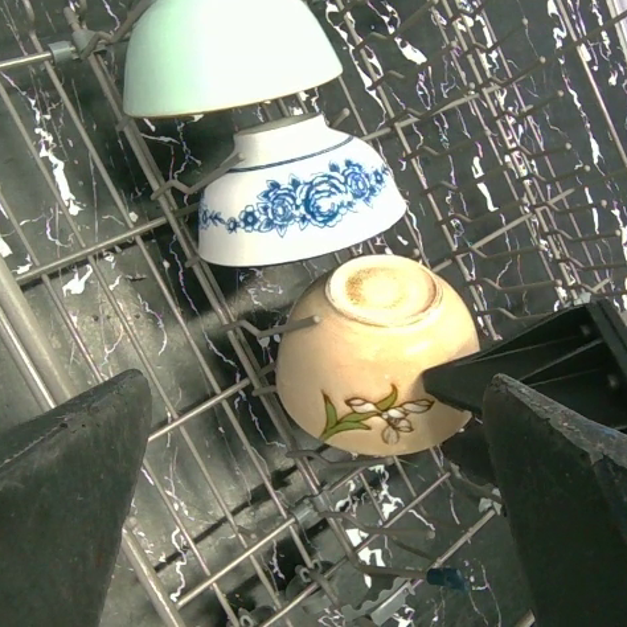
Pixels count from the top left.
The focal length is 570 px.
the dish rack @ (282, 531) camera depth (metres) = 0.380
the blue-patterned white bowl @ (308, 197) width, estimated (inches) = 3.9
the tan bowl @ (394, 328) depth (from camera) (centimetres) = 28.1
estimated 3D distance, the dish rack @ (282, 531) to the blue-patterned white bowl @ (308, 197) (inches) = 9.0
